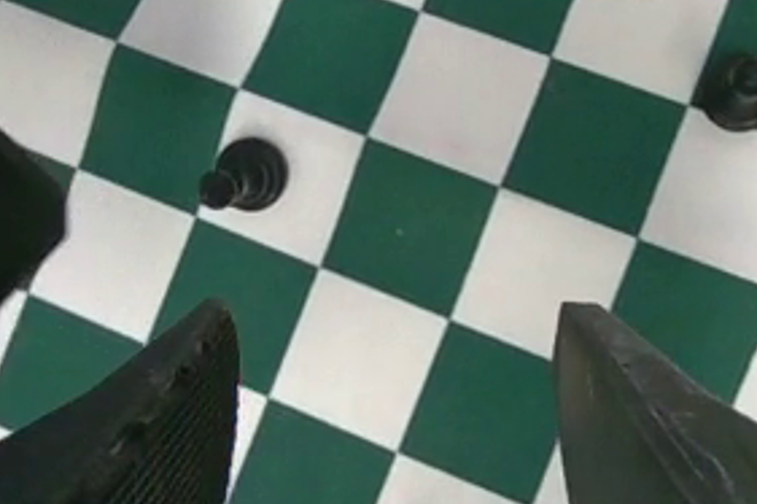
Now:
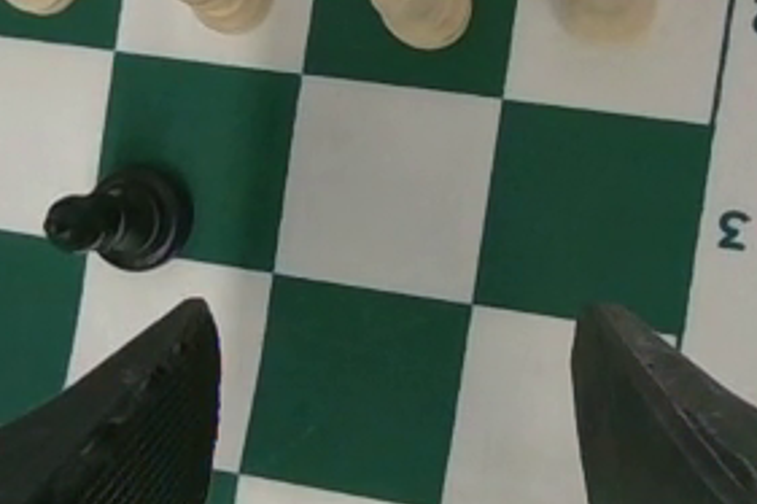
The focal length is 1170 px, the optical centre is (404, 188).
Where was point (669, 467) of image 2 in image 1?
on the gripper
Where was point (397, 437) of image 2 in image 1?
out of view
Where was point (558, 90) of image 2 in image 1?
out of view
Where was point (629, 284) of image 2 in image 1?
out of view
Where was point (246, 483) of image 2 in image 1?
out of view
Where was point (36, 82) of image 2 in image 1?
out of view
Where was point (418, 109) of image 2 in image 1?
out of view
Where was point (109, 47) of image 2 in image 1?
out of view
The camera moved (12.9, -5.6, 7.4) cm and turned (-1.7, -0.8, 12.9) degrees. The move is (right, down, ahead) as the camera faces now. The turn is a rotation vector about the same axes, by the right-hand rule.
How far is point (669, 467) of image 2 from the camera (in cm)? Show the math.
In image 1: it moves with the camera, so can't triangulate
Depth: about 9.6 cm
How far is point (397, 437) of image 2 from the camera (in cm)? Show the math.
In image 1: out of view, so can't triangulate
Depth: about 21.0 cm
